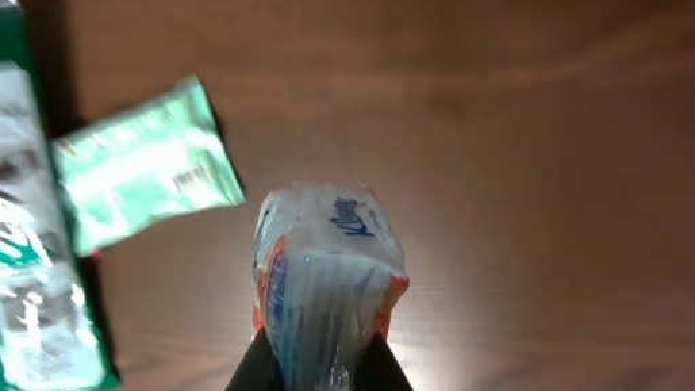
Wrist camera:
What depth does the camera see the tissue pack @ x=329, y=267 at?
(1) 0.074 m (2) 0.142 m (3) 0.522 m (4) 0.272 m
(1)
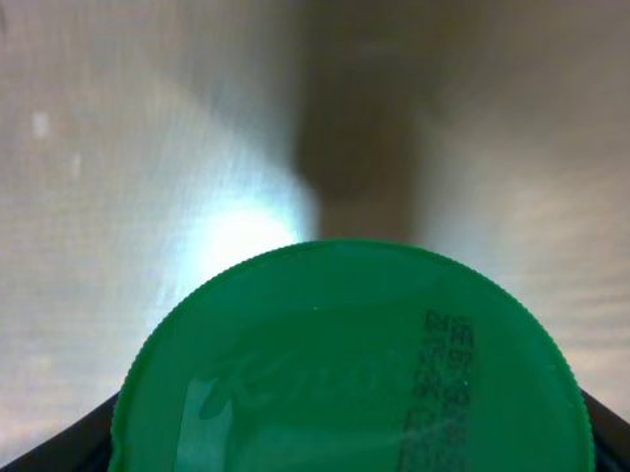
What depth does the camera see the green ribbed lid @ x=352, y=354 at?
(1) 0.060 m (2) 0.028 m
(1)
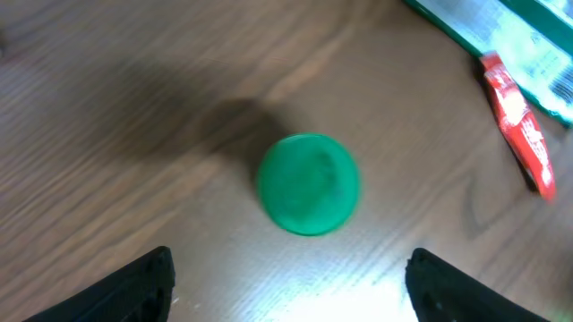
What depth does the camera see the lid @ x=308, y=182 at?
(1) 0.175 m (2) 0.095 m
(1)
